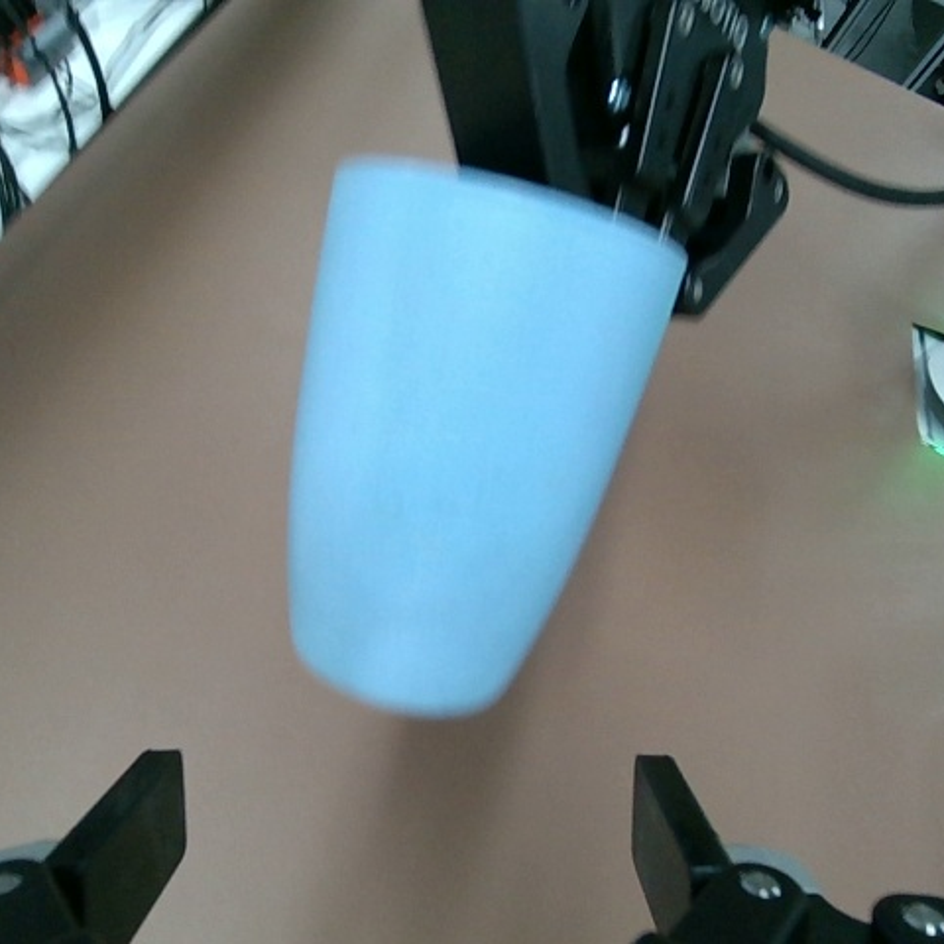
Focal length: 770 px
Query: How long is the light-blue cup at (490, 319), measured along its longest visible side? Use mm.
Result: 152 mm
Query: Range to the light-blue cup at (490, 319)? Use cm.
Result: 19.2 cm
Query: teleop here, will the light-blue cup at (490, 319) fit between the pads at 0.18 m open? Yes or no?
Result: yes
